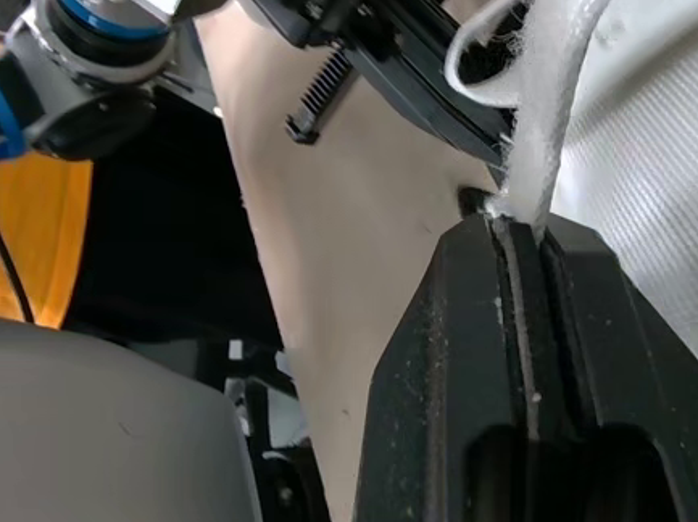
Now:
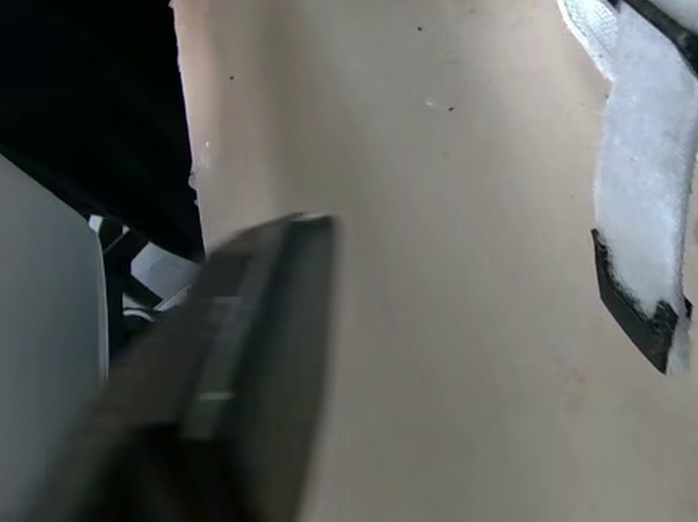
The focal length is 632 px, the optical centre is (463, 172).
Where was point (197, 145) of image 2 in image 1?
[286, 326]
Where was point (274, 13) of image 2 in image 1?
[323, 207]
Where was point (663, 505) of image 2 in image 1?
out of view
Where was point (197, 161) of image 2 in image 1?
[288, 341]
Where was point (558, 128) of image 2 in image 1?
hidden
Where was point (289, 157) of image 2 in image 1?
[352, 335]
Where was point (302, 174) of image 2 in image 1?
[363, 351]
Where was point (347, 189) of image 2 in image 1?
hidden
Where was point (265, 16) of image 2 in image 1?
[317, 210]
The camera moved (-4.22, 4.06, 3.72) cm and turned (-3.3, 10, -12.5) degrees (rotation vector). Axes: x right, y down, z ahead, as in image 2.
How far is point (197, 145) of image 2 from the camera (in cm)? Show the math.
Same point in image 1: (286, 326)
Lens distortion: small
Without the rotation = (286, 326) rotated by (3.3, -10, 12.5) degrees = (135, 241)
Disparity in y = 241 - 145 = 96 px
Pixels from centre = 241 - 172 = 69 px
Depth = (focal length * move down - pixels from centre * move ahead) / disparity = (632 * 4.06 - 69 * 3.72) / 96 = (2565.92 - 256.68) / 96 = 2309.24 / 96 = 24.1 cm
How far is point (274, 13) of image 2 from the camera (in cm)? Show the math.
Same point in image 1: (323, 207)
Lens distortion: small
Without the rotation = (323, 207) rotated by (3.3, -10, 12.5) degrees = (202, 126)
Disparity in y = 126 - 13 = 113 px
Pixels from centre = 126 - 172 = -46 px
Depth = (focal length * move down - pixels from centre * move ahead) / disparity = (632 * 4.06 - (-46) * 3.72) / 113 = (2565.92 - (-171.12)) / 113 = 2737.04 / 113 = 24.2 cm
